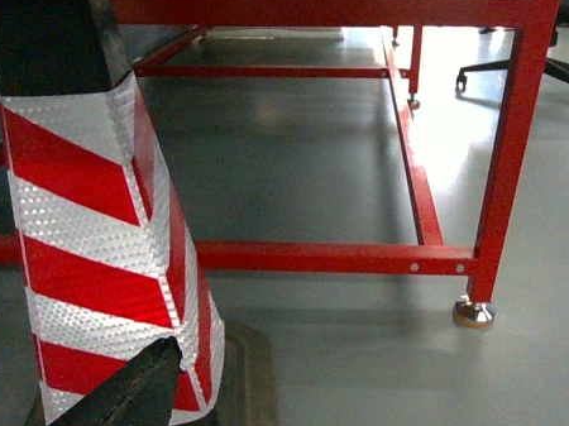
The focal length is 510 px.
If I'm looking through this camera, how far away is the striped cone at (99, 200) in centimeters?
54.0
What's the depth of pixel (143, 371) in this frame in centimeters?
9.0
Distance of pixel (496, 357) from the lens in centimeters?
85.9
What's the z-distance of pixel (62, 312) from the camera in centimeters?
58.4
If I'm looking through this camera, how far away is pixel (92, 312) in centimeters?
58.6
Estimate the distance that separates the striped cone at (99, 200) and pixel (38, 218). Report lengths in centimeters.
6.4
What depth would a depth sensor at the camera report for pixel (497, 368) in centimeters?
83.5
